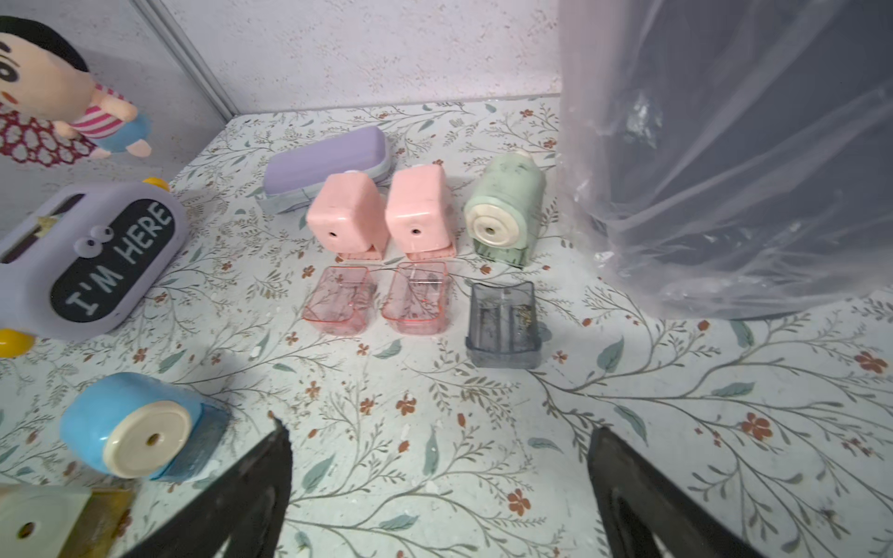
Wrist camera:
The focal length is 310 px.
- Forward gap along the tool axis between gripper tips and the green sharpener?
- 17.7 centimeters
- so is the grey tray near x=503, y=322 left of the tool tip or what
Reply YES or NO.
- NO
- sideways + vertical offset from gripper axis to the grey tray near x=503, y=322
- right 5.3 centimeters, down 7.7 centimeters
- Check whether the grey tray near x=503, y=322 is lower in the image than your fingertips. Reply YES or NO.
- NO
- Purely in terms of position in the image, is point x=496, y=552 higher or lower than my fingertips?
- lower
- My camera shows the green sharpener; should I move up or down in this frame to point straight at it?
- up
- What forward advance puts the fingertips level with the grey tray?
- 17.5 centimeters
